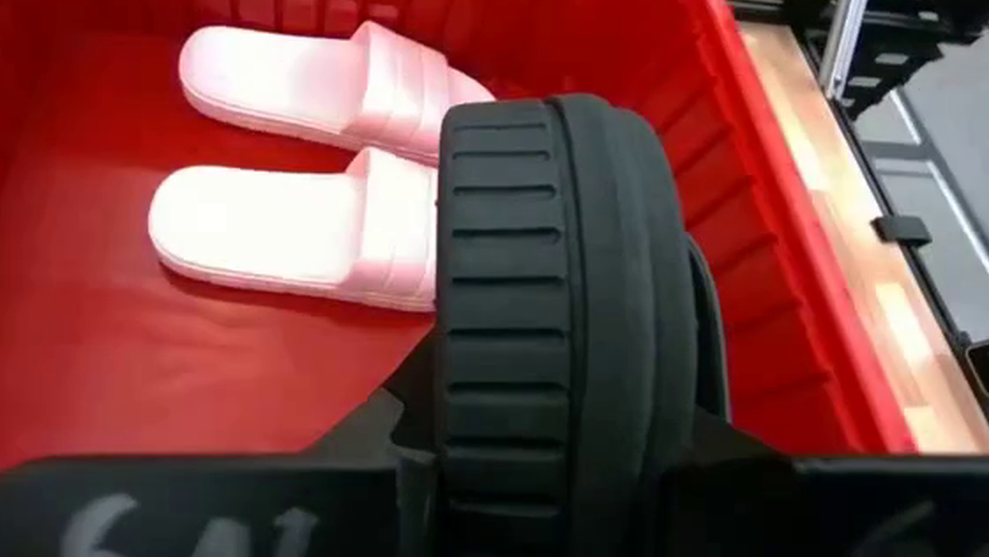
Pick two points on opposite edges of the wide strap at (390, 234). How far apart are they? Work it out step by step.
Physical span ≈ 9.3 cm
Edges: (390, 293), (392, 155)
Span in the image = √((392 - 390)² + (293 - 155)²) = 138 px
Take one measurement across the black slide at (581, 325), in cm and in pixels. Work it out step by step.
Physical span ≈ 2.8 cm
Edges: (438, 323), (694, 327)
Span in the image = √((694 - 438)² + (327 - 323)²) = 256 px
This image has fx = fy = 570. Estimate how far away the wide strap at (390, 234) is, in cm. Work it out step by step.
Depth = focal length · physical span / span in the image = 570 · 9.3 / 138 = 38.4 cm
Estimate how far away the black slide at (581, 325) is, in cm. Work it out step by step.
Depth = focal length · physical span / span in the image = 570 · 2.8 / 256 = 6.2 cm
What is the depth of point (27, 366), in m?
0.324
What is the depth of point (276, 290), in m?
0.372
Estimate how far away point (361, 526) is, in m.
0.035
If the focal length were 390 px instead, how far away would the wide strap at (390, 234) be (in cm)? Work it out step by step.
Depth = focal length · physical span / span in the image = 390 · 9.3 / 138 = 26.3 cm
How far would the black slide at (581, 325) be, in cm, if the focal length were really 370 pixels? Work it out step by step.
Depth = focal length · physical span / span in the image = 370 · 2.8 / 256 = 4.0 cm
